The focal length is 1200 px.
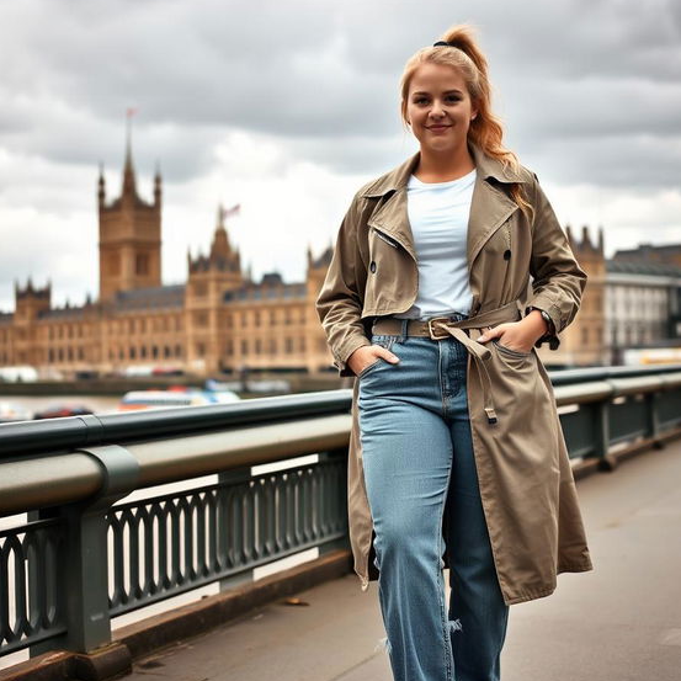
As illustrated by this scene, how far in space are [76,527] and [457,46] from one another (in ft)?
4.97

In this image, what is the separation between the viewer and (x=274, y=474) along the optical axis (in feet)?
13.6

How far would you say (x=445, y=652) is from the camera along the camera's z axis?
224 cm

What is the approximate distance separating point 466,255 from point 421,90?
369 millimetres

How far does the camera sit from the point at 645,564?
4.74 m

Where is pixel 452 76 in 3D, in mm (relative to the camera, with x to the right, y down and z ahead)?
(234, -549, 2494)

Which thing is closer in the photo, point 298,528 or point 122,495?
point 122,495

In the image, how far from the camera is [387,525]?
2231 mm

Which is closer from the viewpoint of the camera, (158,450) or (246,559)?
(158,450)

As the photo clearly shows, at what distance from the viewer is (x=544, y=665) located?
3.26m

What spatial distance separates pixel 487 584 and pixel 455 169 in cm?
86

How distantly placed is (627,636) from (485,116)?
5.76ft

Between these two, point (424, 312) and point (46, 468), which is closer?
point (424, 312)

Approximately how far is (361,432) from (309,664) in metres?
1.17

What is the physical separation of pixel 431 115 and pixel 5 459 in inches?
51.3

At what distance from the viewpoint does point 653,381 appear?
9422mm

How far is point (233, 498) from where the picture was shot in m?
3.89

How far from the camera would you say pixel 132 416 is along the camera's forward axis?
3.38 m

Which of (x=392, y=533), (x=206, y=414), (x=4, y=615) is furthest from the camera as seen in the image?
(x=206, y=414)

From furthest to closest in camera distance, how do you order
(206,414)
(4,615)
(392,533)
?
(206,414) > (4,615) > (392,533)

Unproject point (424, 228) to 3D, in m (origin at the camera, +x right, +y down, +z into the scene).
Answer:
(0.17, -0.23, 2.44)

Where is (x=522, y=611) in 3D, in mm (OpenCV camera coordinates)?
(597, 887, 3950)

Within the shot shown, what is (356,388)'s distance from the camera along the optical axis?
2490mm
